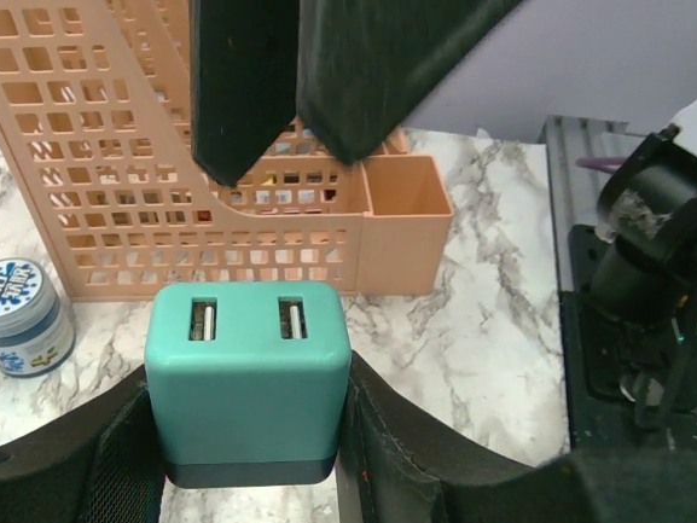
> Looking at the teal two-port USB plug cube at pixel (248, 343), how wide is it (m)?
0.038 metres
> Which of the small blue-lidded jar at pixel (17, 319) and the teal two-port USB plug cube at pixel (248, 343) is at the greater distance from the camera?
The small blue-lidded jar
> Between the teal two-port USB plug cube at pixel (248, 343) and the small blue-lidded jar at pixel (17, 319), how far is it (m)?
0.322 metres
